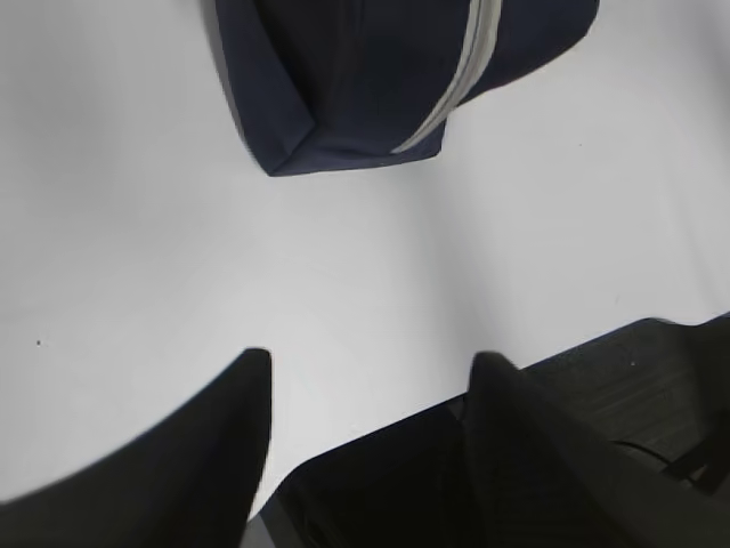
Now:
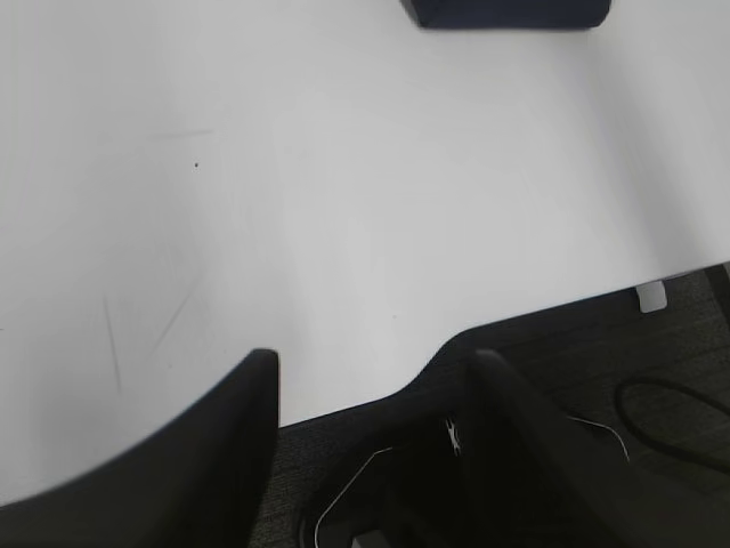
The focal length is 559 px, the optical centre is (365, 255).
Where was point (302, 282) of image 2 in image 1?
hidden
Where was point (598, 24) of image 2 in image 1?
[432, 157]
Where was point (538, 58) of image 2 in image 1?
[375, 194]
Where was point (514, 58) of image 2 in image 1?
[353, 196]
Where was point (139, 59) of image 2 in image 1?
out of view
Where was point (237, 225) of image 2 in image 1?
[98, 394]
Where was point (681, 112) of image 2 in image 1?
[497, 236]
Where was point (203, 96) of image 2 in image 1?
[49, 267]
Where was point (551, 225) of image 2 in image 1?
[383, 355]
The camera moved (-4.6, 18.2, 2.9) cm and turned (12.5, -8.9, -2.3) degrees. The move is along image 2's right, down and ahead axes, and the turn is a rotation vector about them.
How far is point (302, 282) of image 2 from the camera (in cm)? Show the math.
Match in image 1: hidden, so can't triangulate
Depth by eye: about 32.8 cm
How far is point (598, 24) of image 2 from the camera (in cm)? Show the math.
Match in image 1: (432, 157)
Lens distortion: small
With the camera's turn undone = (432, 157) rotated by (-12.5, 8.9, 2.3) degrees = (523, 284)
Disparity in y = 284 - 24 = 260 px
Pixels from centre = 284 - 255 = 29 px
Depth = (focal length * move down - pixels from centre * move ahead) / disparity = (559 * 18.2 - 29 * 2.9) / 260 = (10173.8 - 84.1) / 260 = 10089.7 / 260 = 38.8 cm
